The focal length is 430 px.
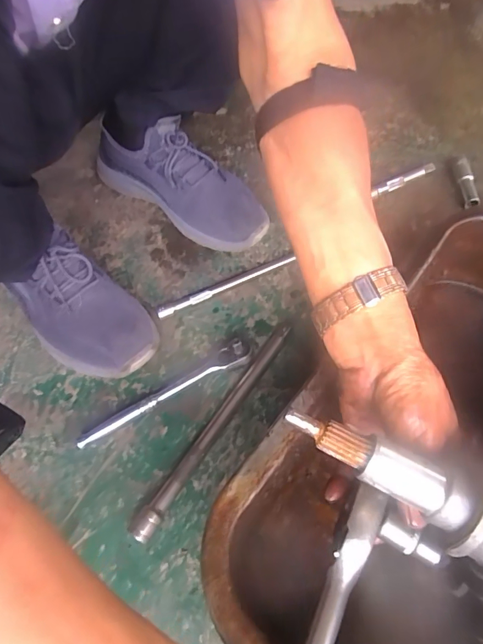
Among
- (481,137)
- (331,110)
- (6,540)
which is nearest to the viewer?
(6,540)

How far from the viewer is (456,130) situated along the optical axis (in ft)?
2.077

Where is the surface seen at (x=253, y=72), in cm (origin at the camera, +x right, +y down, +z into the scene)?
(0.9, -18.1, 31.2)

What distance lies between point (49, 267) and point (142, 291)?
11.5 centimetres

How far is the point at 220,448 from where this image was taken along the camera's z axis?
1.387 ft

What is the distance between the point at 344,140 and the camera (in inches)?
11.26

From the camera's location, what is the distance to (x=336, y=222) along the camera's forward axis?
0.943 ft

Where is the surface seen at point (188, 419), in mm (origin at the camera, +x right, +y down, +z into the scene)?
(-53, 98, 433)

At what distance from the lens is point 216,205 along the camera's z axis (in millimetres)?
525

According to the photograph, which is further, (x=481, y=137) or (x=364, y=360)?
(x=481, y=137)

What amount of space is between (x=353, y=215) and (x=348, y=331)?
7.7 cm

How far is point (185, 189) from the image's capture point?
0.512 metres

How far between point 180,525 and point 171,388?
12.6 centimetres

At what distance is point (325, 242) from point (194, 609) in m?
0.313

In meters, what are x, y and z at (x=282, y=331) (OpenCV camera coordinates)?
(0.045, 0.010, 0.468)

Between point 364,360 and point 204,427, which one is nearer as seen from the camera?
point 364,360

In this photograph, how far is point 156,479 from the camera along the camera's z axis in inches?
16.03

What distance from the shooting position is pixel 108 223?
22.64 inches

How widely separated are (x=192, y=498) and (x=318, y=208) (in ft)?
0.918

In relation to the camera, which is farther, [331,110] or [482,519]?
[331,110]

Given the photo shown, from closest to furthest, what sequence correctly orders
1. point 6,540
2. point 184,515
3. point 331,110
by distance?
point 6,540, point 331,110, point 184,515

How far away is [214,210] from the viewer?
521 mm

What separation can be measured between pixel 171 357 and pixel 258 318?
106 mm
